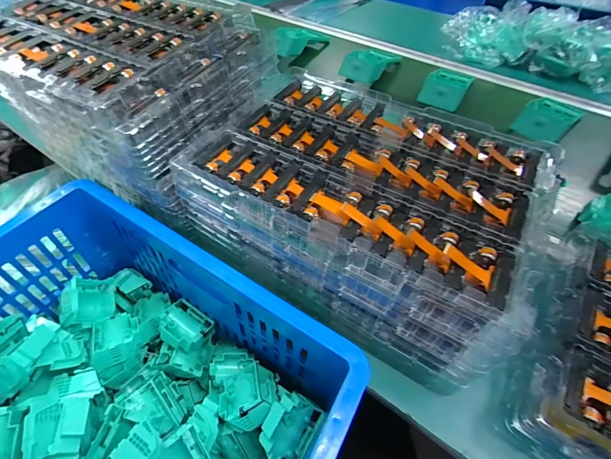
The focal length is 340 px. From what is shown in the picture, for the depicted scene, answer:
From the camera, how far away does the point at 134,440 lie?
371 mm

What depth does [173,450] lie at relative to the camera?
1.392ft

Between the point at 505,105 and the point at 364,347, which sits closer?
the point at 364,347

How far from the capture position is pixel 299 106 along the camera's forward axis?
46.4 cm

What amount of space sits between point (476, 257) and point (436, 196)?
3.11 inches

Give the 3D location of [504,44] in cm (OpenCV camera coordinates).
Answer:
(51.8, -48.4, 89.7)

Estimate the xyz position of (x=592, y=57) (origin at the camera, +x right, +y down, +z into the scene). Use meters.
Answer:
(0.702, -0.422, 0.858)

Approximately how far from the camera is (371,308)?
1.162 feet

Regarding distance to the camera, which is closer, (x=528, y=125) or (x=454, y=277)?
(x=454, y=277)

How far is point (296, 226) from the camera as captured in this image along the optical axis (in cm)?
34.5

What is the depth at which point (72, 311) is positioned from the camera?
1.649 ft

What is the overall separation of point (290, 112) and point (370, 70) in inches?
16.11

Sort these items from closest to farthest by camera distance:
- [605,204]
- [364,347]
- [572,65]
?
[364,347] < [605,204] < [572,65]

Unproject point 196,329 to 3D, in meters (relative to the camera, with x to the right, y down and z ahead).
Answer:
(-0.173, 0.158, 0.535)

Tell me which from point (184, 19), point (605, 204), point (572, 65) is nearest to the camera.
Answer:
point (184, 19)

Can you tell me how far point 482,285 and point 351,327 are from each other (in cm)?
15.5

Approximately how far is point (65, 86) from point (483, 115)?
101.6 centimetres

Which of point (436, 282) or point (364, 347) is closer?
point (436, 282)

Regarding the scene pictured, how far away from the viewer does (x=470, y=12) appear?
94.0cm

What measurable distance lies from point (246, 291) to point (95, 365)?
27.1cm

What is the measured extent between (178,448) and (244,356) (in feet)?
0.454

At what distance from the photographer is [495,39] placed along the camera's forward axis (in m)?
0.905

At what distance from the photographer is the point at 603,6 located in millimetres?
1150
